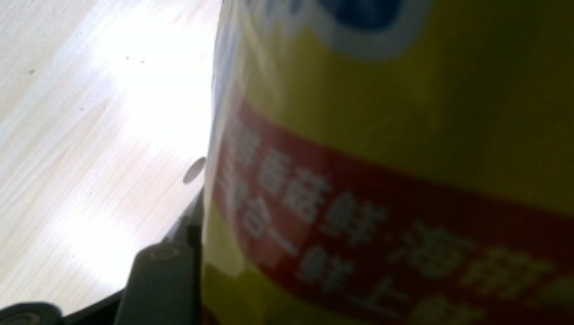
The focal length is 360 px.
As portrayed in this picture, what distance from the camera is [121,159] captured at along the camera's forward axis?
28.2cm

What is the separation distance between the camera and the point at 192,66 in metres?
0.29

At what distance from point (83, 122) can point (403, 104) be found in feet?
0.81

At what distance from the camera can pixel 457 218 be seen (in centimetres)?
5.0

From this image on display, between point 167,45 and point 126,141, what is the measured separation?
8.1 cm

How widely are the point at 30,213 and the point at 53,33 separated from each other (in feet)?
0.42

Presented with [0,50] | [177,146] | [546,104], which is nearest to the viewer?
[546,104]

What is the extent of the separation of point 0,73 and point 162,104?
116mm

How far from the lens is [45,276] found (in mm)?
282

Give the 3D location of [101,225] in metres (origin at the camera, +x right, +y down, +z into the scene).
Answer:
(-0.164, 0.056, 0.305)

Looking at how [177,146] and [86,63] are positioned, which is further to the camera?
[177,146]

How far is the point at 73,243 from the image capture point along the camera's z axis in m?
0.29

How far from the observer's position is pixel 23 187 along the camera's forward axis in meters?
0.23

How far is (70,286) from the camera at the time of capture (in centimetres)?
31.4

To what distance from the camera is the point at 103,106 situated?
0.24 meters

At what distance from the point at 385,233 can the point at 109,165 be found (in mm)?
272

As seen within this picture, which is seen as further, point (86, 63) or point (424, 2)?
point (86, 63)

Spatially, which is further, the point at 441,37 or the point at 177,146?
the point at 177,146

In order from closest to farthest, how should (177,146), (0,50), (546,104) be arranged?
1. (546,104)
2. (0,50)
3. (177,146)

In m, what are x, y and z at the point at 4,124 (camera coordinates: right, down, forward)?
(-0.165, -0.022, 0.198)

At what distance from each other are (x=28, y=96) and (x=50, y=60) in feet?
0.08

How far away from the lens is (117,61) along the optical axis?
0.24 meters

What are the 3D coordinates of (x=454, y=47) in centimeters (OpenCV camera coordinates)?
(2.1, -1.4, 4.6)
